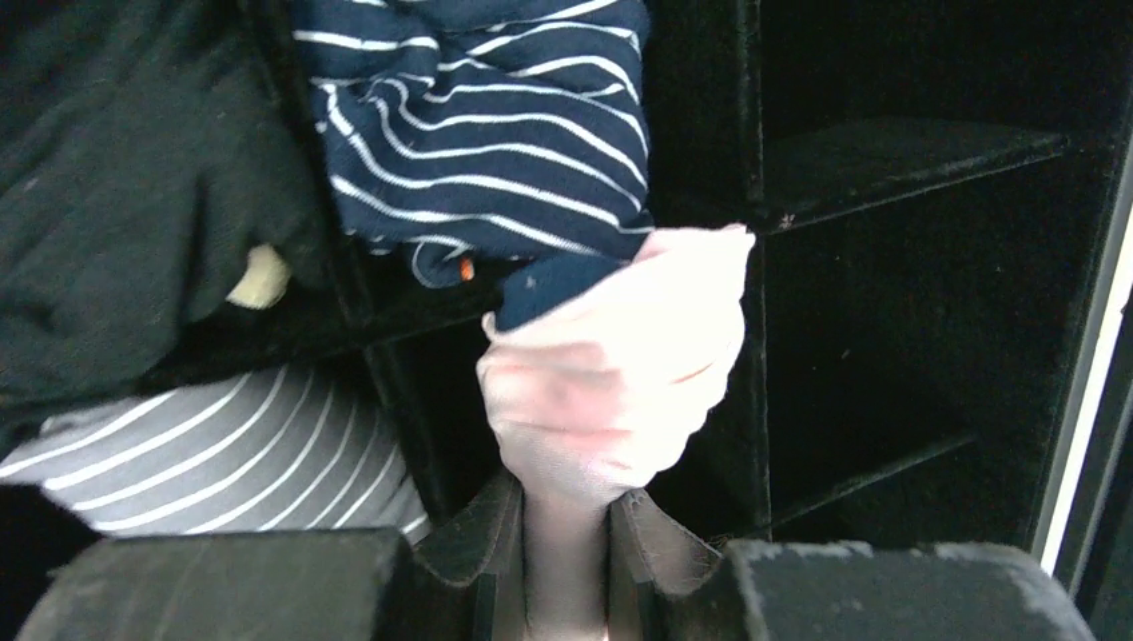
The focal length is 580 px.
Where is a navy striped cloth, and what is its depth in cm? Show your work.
Pixel: (477, 94)
Edges: (324, 144), (646, 136)
Size in pixels = sqrt((646 - 324)^2 + (144 - 136)^2) = 322 px
True size: about 5.2 cm
Depth = focal length * true size / size in pixels = 580 * 5.2 / 322 = 9.4 cm
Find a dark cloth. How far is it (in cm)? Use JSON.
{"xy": [159, 176], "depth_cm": 7.6}
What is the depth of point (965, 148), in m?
0.12
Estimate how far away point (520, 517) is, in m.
0.10
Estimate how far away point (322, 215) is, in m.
0.08
